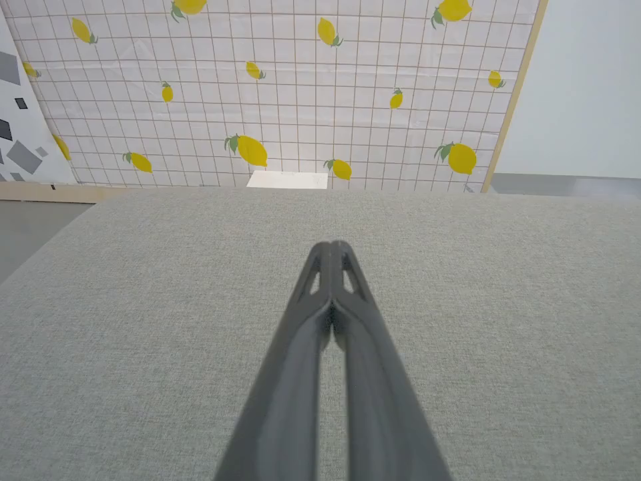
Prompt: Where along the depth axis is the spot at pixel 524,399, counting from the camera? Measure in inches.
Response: 8.3 inches.

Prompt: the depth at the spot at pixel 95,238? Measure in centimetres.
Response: 37.0 centimetres.

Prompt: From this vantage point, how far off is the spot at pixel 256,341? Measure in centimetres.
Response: 24.8 centimetres.

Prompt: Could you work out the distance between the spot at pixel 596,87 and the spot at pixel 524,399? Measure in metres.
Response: 1.159 metres.

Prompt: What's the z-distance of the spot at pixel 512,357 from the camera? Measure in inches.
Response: 9.2 inches.

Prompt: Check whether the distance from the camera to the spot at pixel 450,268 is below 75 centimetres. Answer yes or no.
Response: Yes.

